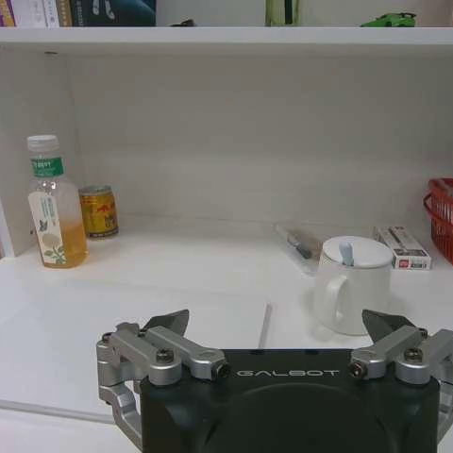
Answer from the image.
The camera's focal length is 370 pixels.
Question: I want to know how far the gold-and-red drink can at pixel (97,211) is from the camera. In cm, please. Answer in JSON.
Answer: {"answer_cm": 67.6}

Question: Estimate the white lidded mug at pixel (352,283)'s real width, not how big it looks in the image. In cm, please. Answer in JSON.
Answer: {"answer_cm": 9.1}

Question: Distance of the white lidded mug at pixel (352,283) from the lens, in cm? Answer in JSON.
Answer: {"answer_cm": 42.4}

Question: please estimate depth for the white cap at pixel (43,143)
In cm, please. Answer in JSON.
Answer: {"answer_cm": 53.4}

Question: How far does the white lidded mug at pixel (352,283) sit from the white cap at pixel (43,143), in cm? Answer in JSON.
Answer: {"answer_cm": 47.1}

